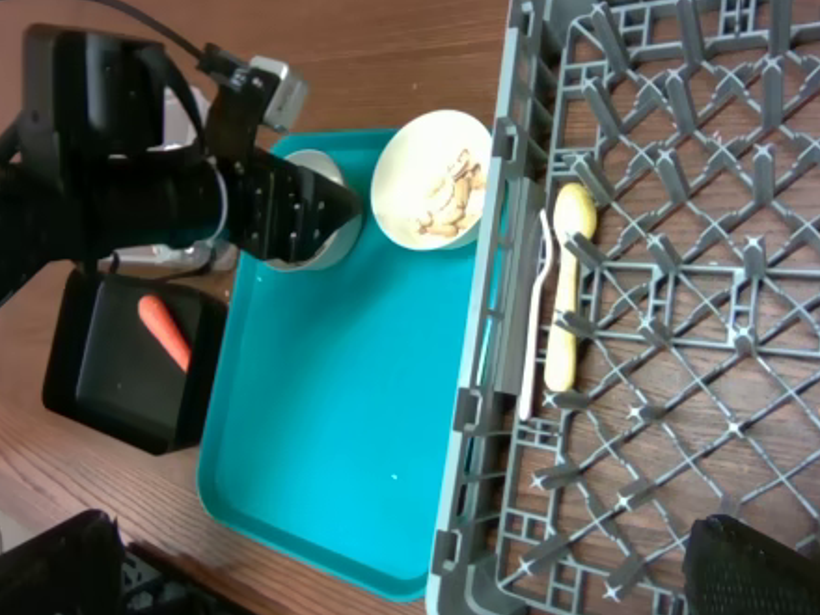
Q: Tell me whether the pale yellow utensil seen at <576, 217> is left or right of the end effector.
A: Relative to my fingers, the pale yellow utensil seen at <576, 217> is on my right.
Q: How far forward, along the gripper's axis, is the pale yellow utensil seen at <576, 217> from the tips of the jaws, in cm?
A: The axial distance from the jaws to the pale yellow utensil seen at <576, 217> is 36.5 cm.
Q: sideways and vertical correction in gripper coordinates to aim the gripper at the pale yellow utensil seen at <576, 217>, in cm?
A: To center the pale yellow utensil seen at <576, 217> on the tool axis, the gripper moves 12.5 cm to the right and 4.2 cm down.
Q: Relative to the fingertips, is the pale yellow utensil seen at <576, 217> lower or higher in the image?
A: In the image, the pale yellow utensil seen at <576, 217> appears higher than the fingertips.
